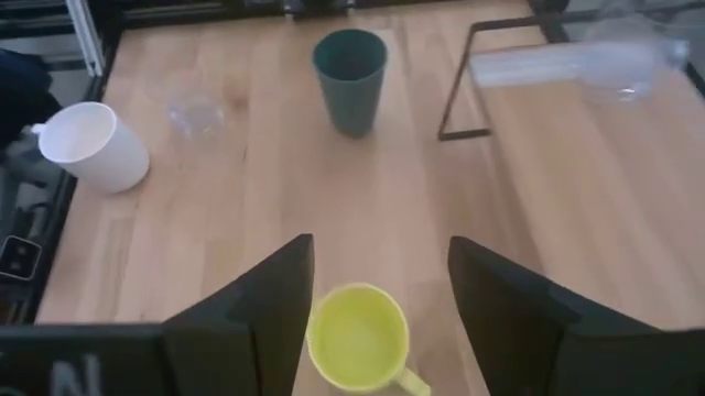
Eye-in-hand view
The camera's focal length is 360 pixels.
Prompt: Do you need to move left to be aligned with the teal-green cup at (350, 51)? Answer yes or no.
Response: yes

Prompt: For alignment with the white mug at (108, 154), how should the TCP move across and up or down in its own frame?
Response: 11.6 in left / 1.6 in down

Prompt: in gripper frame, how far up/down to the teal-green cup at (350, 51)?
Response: 2.8 in up

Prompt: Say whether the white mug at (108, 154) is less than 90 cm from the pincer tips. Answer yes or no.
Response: yes

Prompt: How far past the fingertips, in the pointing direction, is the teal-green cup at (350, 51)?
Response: roughly 15.1 in

